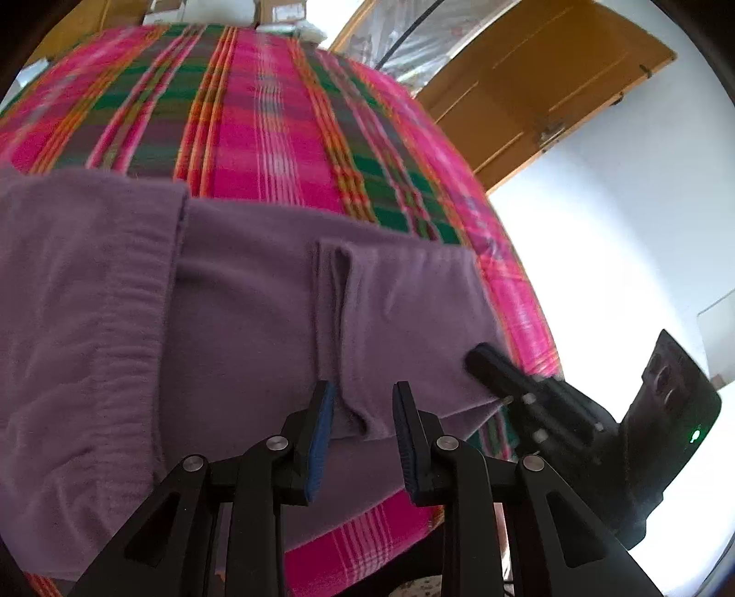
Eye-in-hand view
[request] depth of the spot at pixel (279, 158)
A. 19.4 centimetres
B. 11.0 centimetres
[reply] A
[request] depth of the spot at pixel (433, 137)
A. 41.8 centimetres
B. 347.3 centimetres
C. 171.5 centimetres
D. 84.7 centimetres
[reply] A
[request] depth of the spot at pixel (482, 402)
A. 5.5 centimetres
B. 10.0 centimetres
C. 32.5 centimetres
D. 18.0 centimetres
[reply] D
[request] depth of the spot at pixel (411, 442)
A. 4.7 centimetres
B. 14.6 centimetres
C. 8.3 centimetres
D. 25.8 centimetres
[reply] C
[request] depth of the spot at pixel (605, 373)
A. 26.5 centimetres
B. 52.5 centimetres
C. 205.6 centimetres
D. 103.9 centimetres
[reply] D
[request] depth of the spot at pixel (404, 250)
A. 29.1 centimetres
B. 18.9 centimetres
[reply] B
